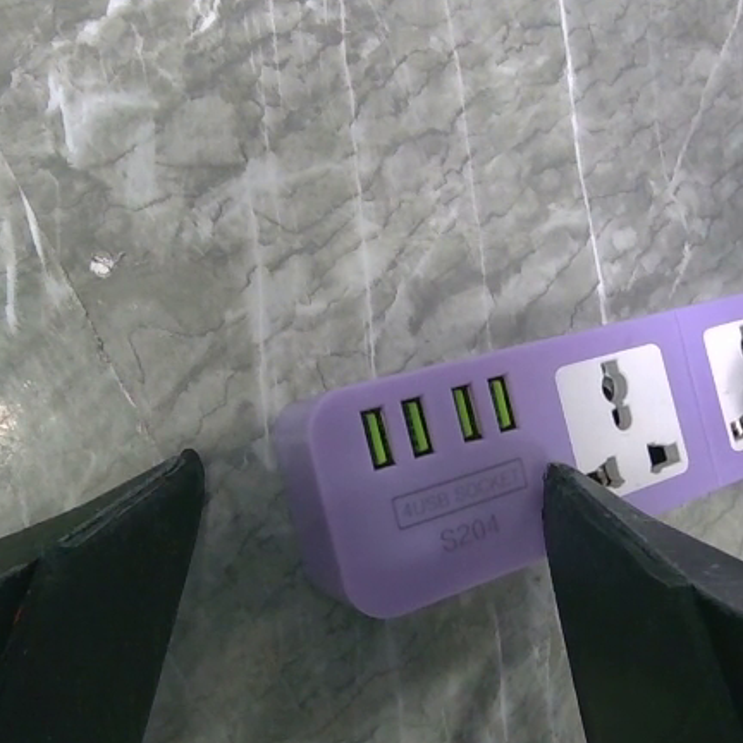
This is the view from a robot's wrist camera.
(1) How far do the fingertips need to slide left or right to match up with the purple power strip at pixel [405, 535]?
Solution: Right 0.8 cm.
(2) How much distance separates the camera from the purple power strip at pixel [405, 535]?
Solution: 14.0 cm.
